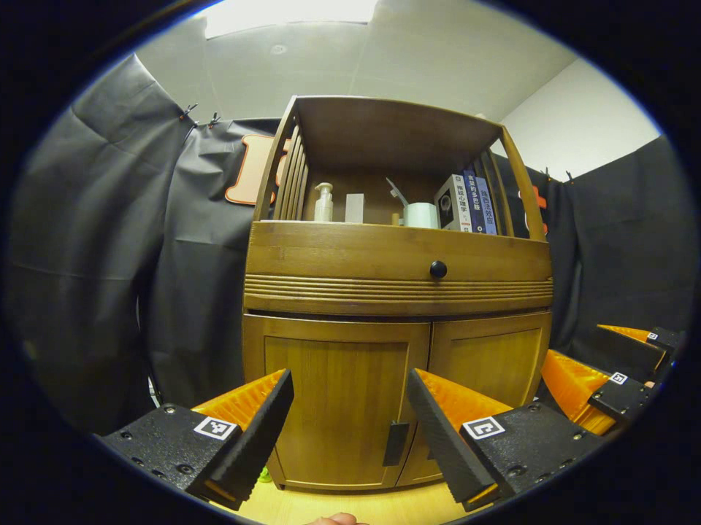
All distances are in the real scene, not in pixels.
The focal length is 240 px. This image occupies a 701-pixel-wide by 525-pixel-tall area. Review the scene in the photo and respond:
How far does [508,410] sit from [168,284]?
708 mm

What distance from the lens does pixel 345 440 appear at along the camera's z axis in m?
0.27

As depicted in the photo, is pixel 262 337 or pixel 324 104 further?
pixel 324 104

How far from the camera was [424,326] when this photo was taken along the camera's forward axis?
303mm

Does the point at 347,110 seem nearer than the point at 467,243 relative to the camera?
No

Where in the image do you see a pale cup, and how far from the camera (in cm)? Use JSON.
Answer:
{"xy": [421, 215], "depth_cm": 50.4}

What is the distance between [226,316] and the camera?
584mm

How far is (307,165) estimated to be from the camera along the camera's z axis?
753mm

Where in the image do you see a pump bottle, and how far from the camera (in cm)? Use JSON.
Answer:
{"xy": [323, 203], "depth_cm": 59.4}

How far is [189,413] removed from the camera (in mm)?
61

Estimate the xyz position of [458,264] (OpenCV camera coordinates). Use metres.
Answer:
(0.161, 0.003, 0.322)

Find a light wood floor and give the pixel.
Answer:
(352, 507)

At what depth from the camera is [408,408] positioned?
0.28 meters

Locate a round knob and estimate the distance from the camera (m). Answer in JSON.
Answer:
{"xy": [437, 270], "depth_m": 0.309}

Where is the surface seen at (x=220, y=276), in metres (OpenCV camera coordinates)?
(-0.367, 0.045, 0.589)

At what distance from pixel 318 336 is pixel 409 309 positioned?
130 millimetres

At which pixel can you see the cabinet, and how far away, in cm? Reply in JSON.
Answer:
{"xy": [396, 270], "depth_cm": 31.7}

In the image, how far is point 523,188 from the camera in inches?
16.12

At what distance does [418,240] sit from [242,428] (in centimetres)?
32.1

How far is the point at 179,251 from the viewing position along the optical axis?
0.53 metres

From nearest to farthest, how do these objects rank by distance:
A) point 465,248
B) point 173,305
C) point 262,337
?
point 262,337 < point 465,248 < point 173,305

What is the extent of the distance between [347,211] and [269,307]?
0.43 meters
